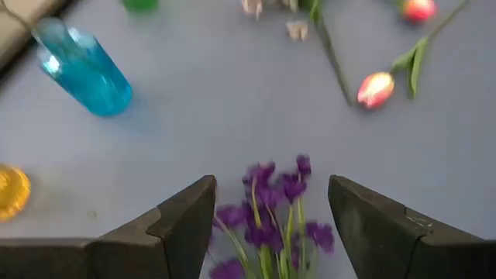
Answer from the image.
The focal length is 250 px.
[INFO] the bloom near (270, 225) fingertip range: 149 mm
